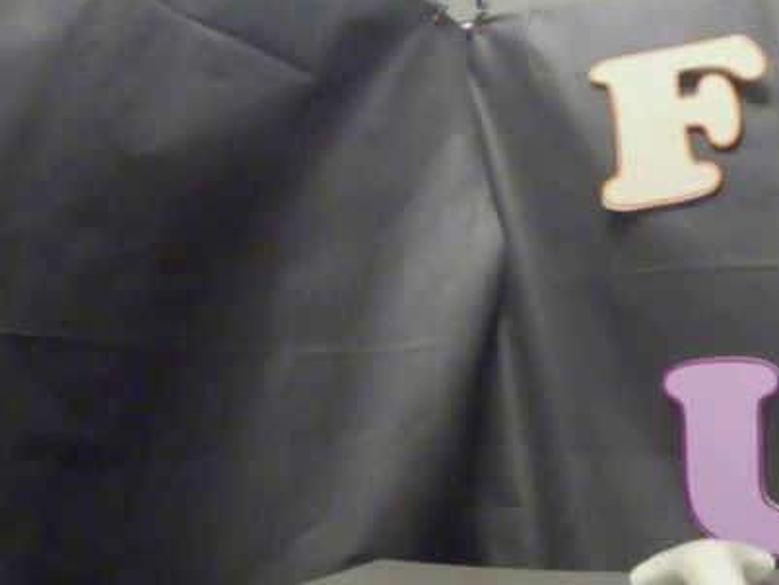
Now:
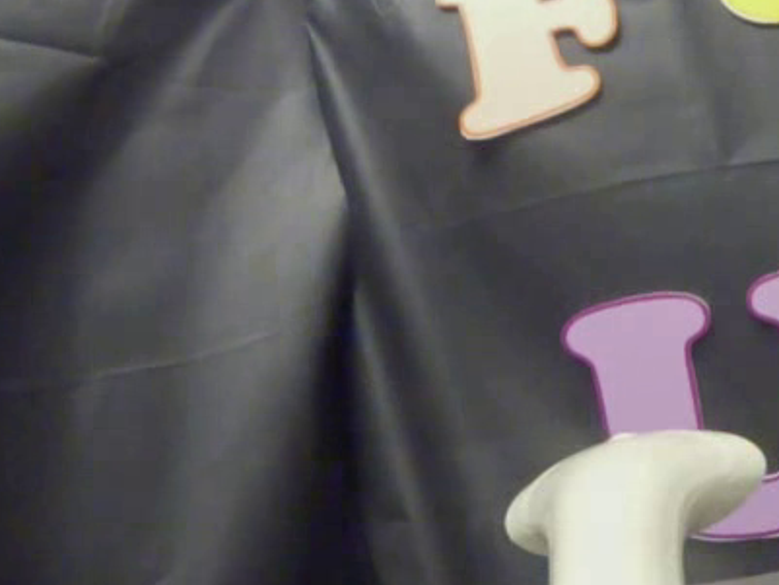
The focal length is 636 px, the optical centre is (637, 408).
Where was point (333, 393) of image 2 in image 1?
[474, 398]
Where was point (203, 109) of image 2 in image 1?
[388, 141]
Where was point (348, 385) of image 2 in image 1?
[486, 393]
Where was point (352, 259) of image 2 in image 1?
[502, 292]
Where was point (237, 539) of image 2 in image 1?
[384, 504]
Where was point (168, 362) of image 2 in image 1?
[350, 352]
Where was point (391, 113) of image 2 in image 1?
[541, 171]
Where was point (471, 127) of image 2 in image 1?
[611, 198]
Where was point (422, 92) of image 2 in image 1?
[570, 157]
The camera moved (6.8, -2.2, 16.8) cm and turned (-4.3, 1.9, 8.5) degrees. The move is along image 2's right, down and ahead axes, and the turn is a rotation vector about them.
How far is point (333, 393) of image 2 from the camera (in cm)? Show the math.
In image 1: (474, 398)
Lens distortion: too large to triangulate
Estimated depth ≈ 55.6 cm
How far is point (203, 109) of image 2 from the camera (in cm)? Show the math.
In image 1: (388, 141)
Lens distortion: too large to triangulate
Estimated depth ≈ 48.9 cm
